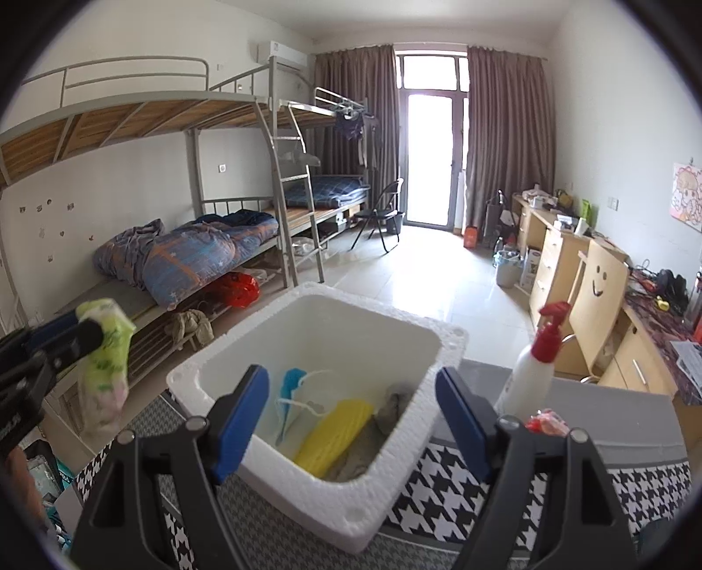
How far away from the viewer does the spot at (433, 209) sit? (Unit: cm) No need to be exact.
352 centimetres
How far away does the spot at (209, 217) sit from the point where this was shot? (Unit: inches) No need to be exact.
78 inches
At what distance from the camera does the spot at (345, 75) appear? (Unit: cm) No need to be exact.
281 centimetres
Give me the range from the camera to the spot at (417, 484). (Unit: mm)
235 millimetres
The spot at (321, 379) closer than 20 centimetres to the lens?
Nope
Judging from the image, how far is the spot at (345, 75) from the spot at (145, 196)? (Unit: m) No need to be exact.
3.06 metres
